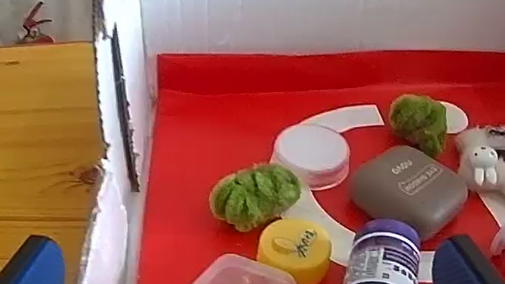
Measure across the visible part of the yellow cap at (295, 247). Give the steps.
Actual size ~ 3.1 cm
Endpoints: (265, 227), (328, 270)
Size in the image = sqrt((328 - 265)**2 + (270 - 227)**2) = 76 px
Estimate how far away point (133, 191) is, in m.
0.218
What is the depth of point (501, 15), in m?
0.284
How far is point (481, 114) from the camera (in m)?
0.283
